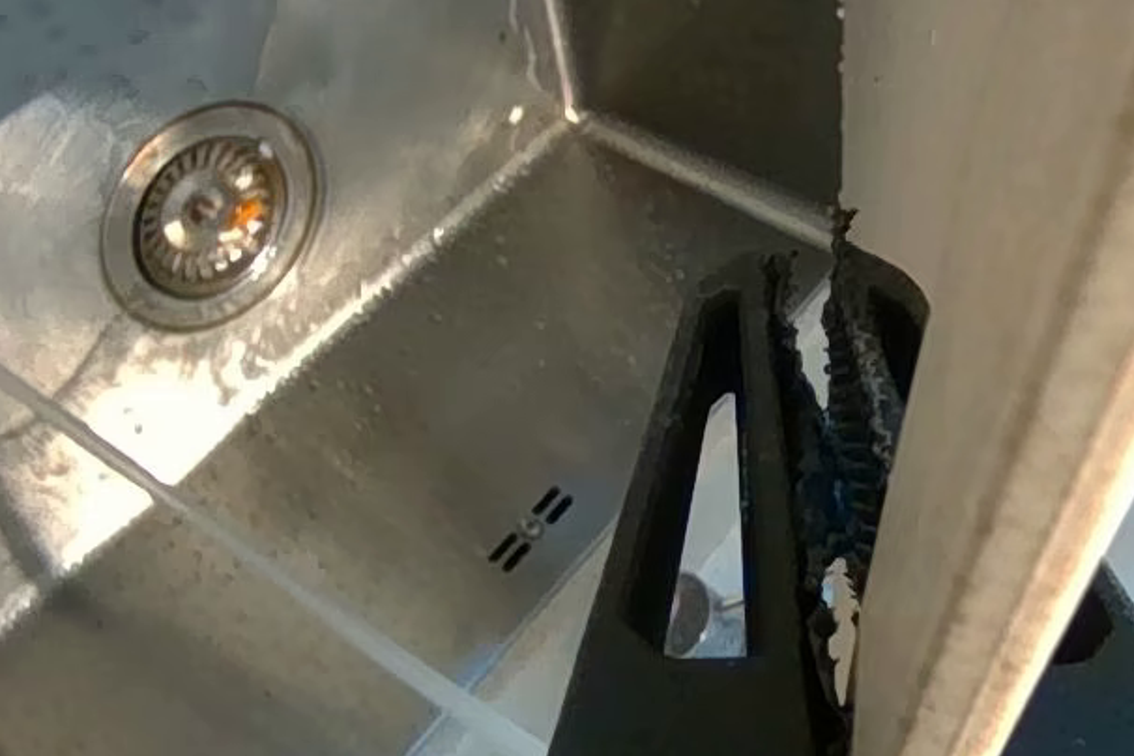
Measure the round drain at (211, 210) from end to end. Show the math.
Physical size ≈ 11.4 cm
Opposite edges: (141, 317), (276, 115)
Size in the image = sqrt((276 - 141)^2 + (317 - 115)^2) = 243 px
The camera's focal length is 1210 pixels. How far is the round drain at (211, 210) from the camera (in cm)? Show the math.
Distance = focal length * physical size / size in the image = 1210 * 11.4 / 243 = 56.8 cm
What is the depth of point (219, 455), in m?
0.626
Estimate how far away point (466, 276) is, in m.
0.692
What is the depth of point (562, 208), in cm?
72.1
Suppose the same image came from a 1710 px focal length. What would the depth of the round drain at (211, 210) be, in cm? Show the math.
Distance = focal length * physical size / size in the image = 1710 * 11.4 / 243 = 80.2 cm
